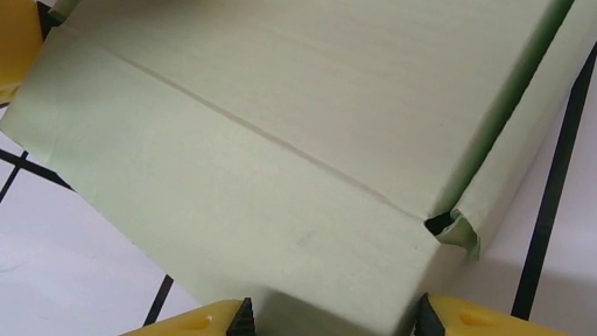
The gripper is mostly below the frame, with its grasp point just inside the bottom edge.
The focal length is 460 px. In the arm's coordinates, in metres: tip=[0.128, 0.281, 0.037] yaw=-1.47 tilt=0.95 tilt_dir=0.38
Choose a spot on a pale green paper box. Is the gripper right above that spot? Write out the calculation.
Pale green paper box: at (301, 78)
Going straight down, the gripper lands at: (334, 323)
Gap right in the image ≈ -0.004 m
Gap up in the image ≈ 0.054 m
Image right, in the arm's axes = (cos(yaw), sin(yaw)) = (cos(-1.47), sin(-1.47)) = (0.101, -0.995)
Image up, in the arm's axes = (-sin(yaw), cos(yaw)) = (0.995, 0.101)
Move = gap right × image right + gap up × image up = -0.004 × (0.101, -0.995) + 0.054 × (0.995, 0.101) = (0.053, 0.009) m
New position = tip + move = (0.128, 0.281) + (0.053, 0.009) = (0.181, 0.290) m
Length of the move = √(0.053² + 0.009²) = 0.054 m
Lined up (within 0.02 m)? 0.054 ≥ 0.02, so no
